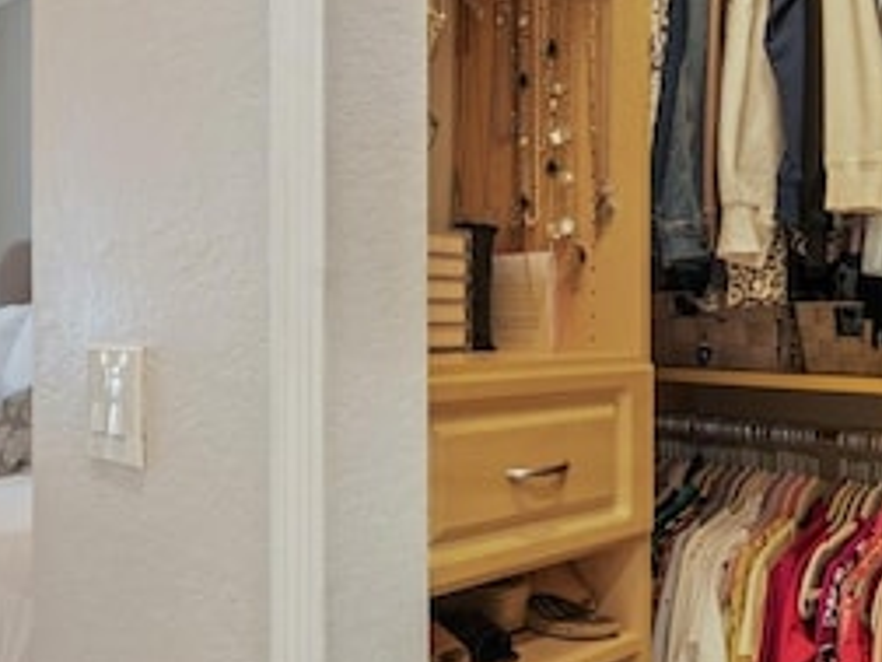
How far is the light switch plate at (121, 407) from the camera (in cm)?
83.9
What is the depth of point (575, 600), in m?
1.33
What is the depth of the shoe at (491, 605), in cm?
124.0
